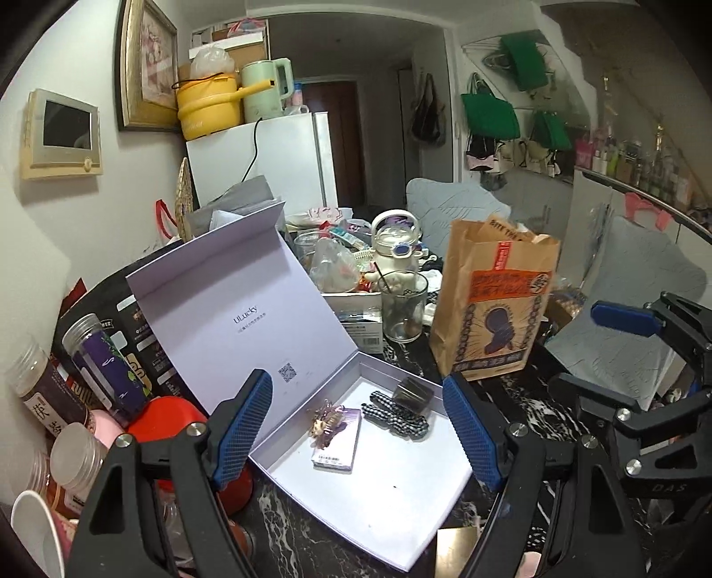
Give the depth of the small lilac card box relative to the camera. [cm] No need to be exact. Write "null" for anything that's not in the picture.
approximately 32 cm
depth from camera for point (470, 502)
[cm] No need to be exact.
approximately 24 cm
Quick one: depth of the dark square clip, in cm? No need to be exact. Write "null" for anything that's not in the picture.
approximately 32 cm
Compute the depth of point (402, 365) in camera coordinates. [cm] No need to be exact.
approximately 45 cm
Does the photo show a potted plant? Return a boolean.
false
